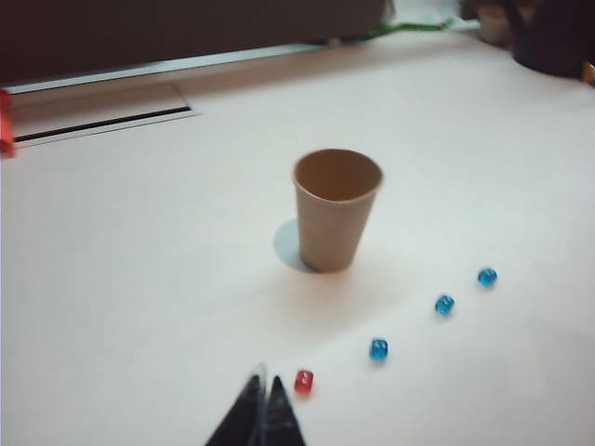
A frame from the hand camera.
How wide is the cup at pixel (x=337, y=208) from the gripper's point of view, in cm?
6.1 centimetres.
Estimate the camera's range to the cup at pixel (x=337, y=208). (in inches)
12.2 inches.
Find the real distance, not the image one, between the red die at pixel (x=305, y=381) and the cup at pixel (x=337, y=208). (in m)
0.123 metres.
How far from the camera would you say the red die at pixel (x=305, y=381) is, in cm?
28.7 centimetres.
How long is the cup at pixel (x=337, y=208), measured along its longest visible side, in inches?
4.3 inches.
